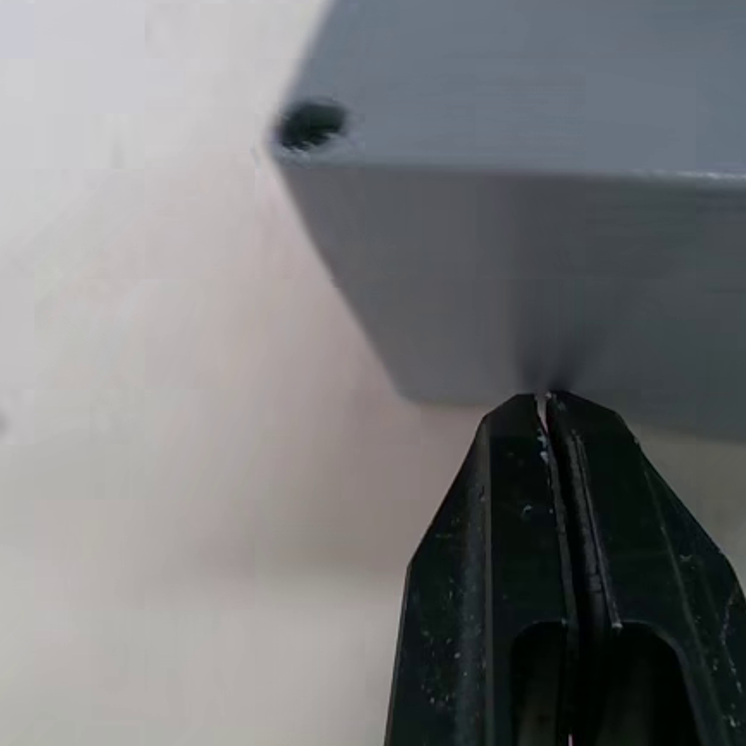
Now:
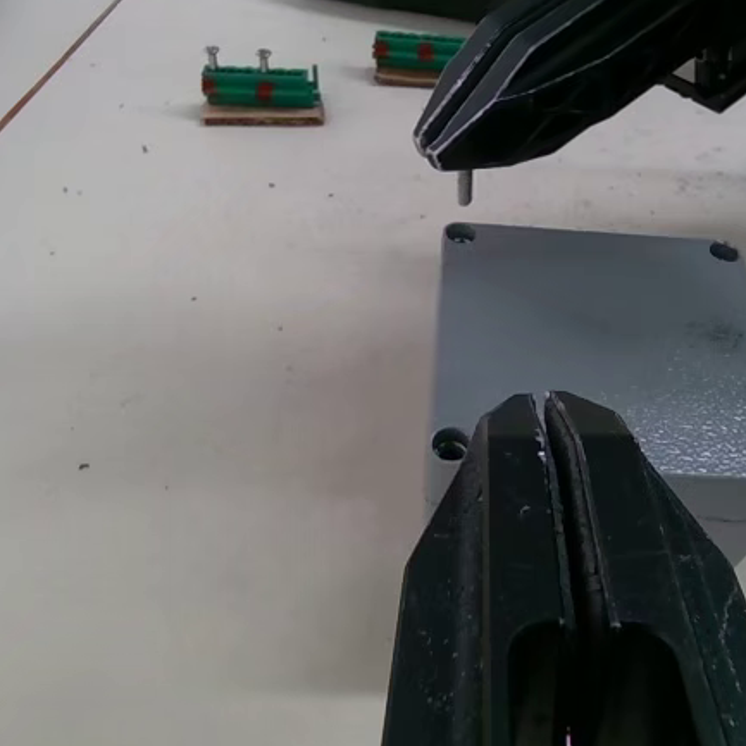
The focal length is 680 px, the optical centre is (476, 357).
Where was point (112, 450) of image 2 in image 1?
[32, 400]
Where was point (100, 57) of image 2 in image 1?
out of view
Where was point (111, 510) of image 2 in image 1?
[40, 491]
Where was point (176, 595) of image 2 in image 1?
[150, 606]
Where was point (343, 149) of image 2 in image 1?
out of view
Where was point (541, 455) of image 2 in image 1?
on the gripper
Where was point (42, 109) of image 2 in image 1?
out of view
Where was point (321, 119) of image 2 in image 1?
out of view
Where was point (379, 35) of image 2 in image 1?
out of view
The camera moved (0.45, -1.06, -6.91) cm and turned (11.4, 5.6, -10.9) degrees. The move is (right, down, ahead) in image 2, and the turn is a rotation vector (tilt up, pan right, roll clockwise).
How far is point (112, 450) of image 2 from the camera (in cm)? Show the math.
In image 1: (32, 400)
Lens distortion: too large to triangulate
Depth by eye ≈ 17.6 cm
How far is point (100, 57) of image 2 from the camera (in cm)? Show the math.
In image 1: out of view, so can't triangulate
Depth by eye ≈ 30.7 cm
